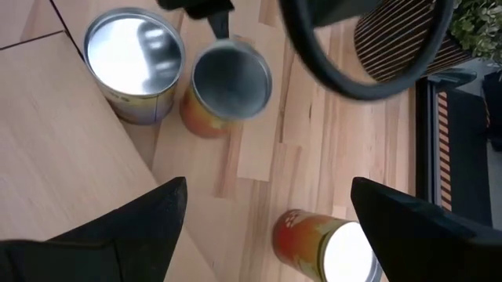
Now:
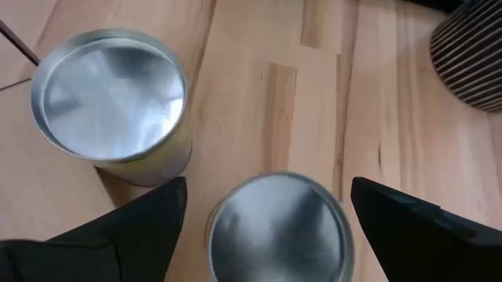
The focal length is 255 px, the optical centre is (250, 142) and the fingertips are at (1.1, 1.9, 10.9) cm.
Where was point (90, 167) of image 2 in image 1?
[103, 99]
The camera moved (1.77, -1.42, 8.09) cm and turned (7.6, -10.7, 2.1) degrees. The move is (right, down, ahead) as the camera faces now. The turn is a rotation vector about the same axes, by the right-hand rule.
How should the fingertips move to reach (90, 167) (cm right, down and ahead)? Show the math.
Same point in image 1: (103, 99)
Lens distortion: small
With the camera's turn undone = (103, 99) rotated by (-7.6, 10.7, -2.1) degrees = (161, 139)
Disparity in x = 161 - 90 = 71 px
Pixels from centre = 161 - 250 = -89 px
Depth = (focal length * move right - pixels from centre * move ahead) / disparity = (255 * 1.77 - (-89) * 8.09) / 71 = (451.35 - (-720.01)) / 71 = 1171.36 / 71 = 16.5 cm
Right of the camera = (x - centre x) * depth / focal length = (90 - 250) * 16.5 / 255 = -10.4 cm
Down from the camera = (y - centre y) * depth / focal length = (167 - 142) * 16.5 / 255 = 1.6 cm
From the fingertips = (right, down, depth) - fingertips = (-10.4, 1.6, 16.5) - (1.1, 1.9, 10.9) = (-11.5, -0.3, 5.6) cm
Is that point where the fingertips would close? no
